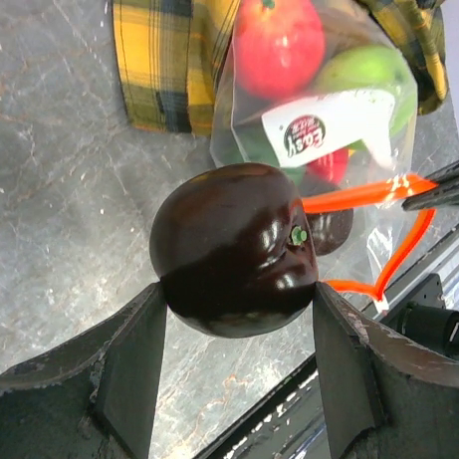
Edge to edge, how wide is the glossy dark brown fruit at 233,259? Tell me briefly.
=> Probably around 0.055 m.
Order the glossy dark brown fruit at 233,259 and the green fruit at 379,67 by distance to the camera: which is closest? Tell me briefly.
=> Pretty sure it's the glossy dark brown fruit.
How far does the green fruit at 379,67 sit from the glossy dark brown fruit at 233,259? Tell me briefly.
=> Best guess: 0.227 m.
